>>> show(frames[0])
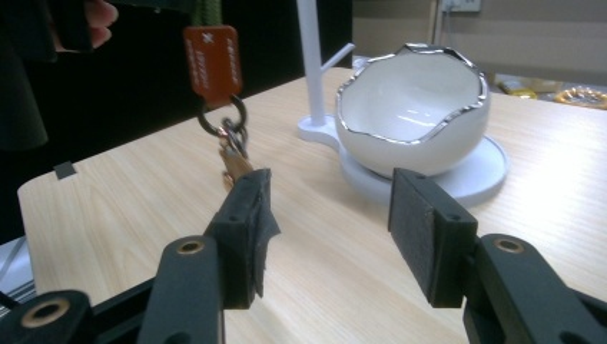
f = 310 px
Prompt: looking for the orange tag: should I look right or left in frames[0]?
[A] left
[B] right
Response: [A]

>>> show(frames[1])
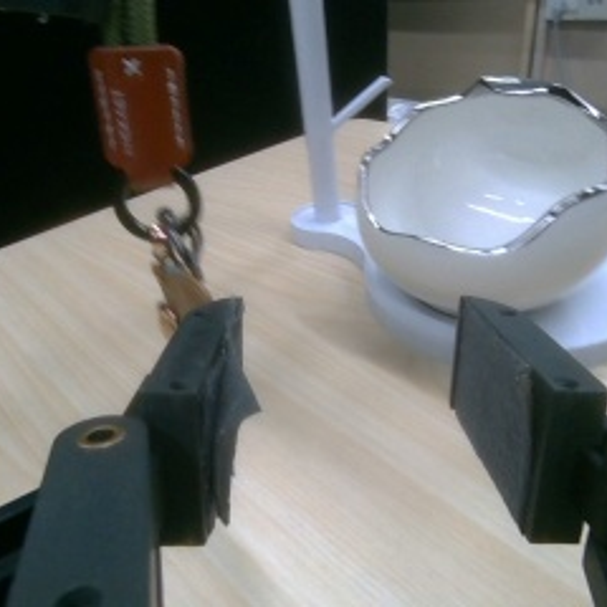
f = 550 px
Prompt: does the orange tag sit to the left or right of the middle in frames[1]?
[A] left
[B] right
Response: [A]

